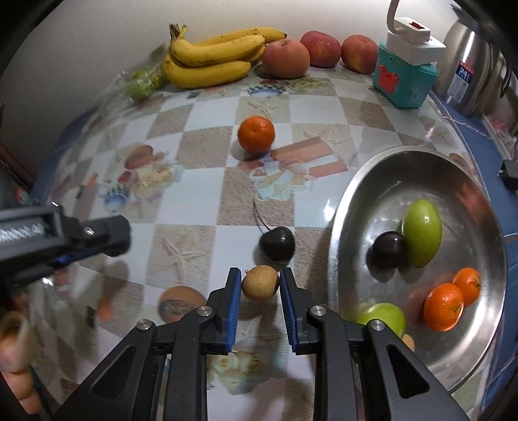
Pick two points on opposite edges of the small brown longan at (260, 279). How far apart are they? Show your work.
True span ~ 2.4 cm
Opposite edges: (259, 301), (261, 264)
Span in pixels = sqrt((261 - 259)**2 + (301 - 264)**2) = 37 px
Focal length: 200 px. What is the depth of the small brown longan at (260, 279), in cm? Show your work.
Depth = focal length * true span / span in pixels = 200 * 2.4 / 37 = 13.0 cm
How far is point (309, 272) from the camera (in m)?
0.146
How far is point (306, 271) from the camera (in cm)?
14.7
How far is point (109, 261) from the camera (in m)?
0.173
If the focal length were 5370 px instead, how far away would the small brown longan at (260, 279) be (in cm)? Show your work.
Depth = focal length * true span / span in pixels = 5370 * 2.4 / 37 = 348.3 cm
